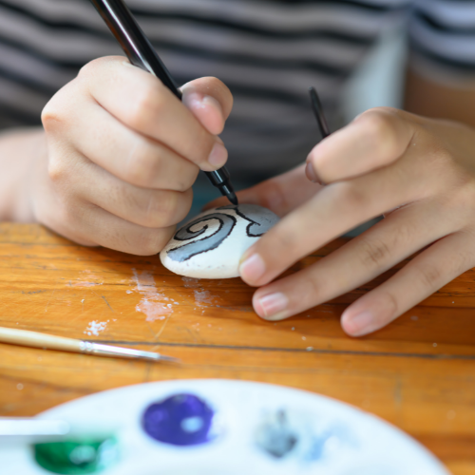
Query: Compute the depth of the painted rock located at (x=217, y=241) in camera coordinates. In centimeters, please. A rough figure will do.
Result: 21 centimeters
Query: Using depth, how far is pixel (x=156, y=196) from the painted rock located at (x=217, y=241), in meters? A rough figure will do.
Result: 0.03 meters
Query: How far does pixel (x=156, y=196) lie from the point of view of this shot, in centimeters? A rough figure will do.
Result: 21 centimeters
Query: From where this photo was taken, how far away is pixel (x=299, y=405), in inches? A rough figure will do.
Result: 7 inches
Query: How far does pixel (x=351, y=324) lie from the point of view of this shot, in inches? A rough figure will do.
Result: 8 inches
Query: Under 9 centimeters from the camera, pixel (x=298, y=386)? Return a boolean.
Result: false
